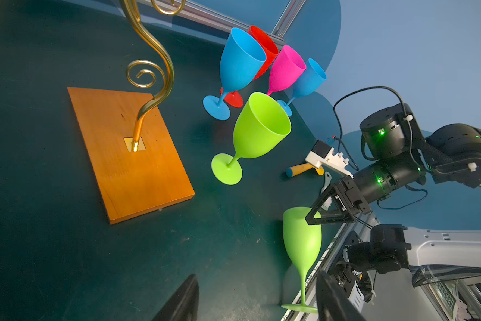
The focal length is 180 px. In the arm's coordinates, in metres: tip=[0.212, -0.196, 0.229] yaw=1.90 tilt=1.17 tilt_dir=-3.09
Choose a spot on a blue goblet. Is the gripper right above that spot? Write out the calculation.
Blue goblet: at (243, 57)
Where the gripper would land: (164, 304)
Gap right in the picture ~ 0.012 m
Gap up in the picture ~ 0.355 m
Picture right, in the arm's axes = (cos(yaw), sin(yaw)) = (cos(1.90), sin(1.90)) = (-0.323, 0.946)
Picture up, in the arm's axes = (-sin(yaw), cos(yaw)) = (-0.946, -0.323)
Move = gap right * picture right + gap up * picture up = 0.012 * (-0.323, 0.946) + 0.355 * (-0.946, -0.323) = (-0.340, -0.103) m
New position = tip + move = (0.212, -0.196) + (-0.340, -0.103) = (-0.128, -0.299) m
Distance to move = sqrt((-0.340)**2 + (-0.103)**2) = 0.355 m
Lined up (within 0.02 m)? 0.355 >= 0.02, so no
